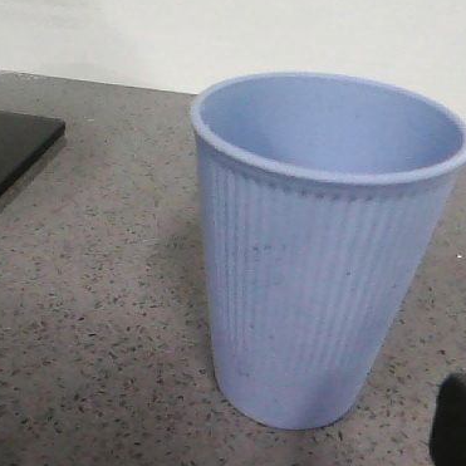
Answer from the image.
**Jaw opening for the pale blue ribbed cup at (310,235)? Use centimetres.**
approx. 6.7 centimetres

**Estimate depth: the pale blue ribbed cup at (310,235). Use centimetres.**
approx. 16.2 centimetres

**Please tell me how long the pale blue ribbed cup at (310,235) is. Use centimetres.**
approx. 11.2 centimetres

